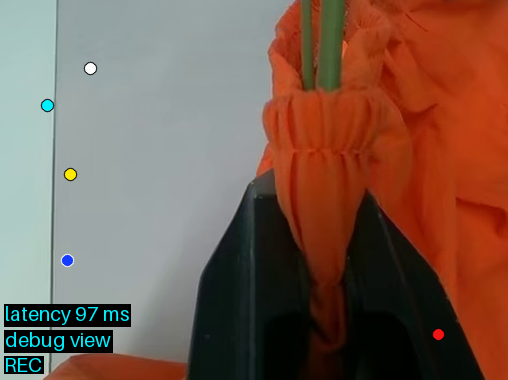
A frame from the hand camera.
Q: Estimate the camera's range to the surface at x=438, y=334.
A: 2.4 in
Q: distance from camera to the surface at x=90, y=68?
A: 13.7 in
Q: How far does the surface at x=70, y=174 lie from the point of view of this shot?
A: 12.6 in
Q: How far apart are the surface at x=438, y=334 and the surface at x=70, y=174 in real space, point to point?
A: 11.9 in
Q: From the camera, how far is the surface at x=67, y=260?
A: 11.7 in
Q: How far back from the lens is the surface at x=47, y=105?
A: 13.8 in
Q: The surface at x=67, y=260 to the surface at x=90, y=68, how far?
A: 5.8 in
